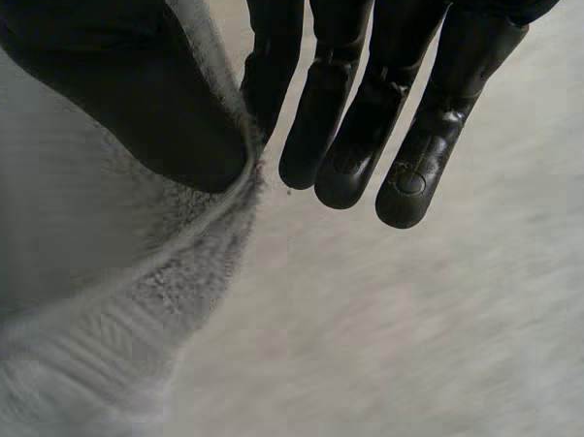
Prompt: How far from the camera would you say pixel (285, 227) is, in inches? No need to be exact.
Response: That's 23 in.

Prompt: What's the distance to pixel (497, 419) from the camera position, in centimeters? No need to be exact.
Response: The camera is 62 cm from pixel (497, 419).

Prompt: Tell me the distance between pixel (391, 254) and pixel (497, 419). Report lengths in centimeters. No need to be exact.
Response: It comes to 32 cm.

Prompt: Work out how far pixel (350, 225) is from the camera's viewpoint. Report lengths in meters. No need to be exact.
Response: I'd estimate 0.61 m.

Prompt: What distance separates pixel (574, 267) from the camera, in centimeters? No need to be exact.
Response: The camera is 65 cm from pixel (574, 267).

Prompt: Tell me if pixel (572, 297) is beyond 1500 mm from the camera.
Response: No.

